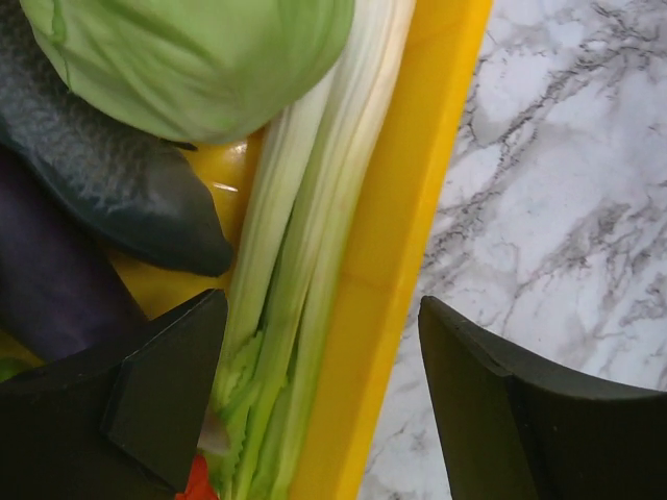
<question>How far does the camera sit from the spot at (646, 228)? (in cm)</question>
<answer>It's 34.1 cm away.</answer>
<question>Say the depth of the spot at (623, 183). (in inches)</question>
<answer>About 12.7 in from the camera.</answer>
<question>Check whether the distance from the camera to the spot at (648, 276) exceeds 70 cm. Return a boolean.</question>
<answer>false</answer>
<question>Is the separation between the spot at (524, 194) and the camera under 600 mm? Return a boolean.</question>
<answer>true</answer>
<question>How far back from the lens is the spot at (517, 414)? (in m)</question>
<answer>Close to 0.068 m.</answer>
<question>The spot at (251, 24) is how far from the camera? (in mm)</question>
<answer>It's roughly 102 mm from the lens.</answer>
